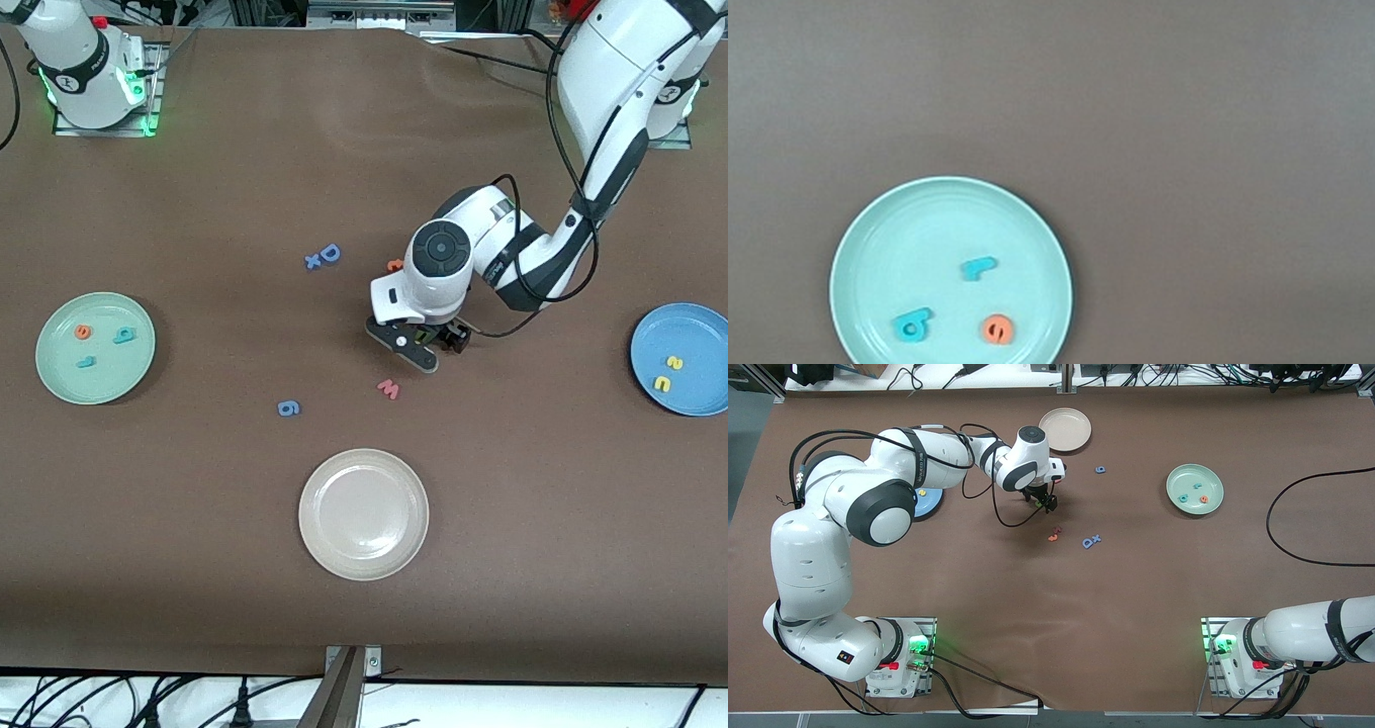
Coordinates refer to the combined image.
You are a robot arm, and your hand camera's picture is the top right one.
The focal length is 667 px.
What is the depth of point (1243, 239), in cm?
56.1
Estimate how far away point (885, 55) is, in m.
0.540
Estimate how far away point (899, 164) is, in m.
0.554
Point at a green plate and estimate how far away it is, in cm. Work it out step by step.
Pixel: (892, 278)
Endpoints: (830, 295), (1073, 295)
Size in the image = 1073 − 830 = 243 px
True size ≈ 20.1 cm
Distance from the camera = focal length × true size / size in the image = 667 × 20.1 / 243 = 55.2 cm
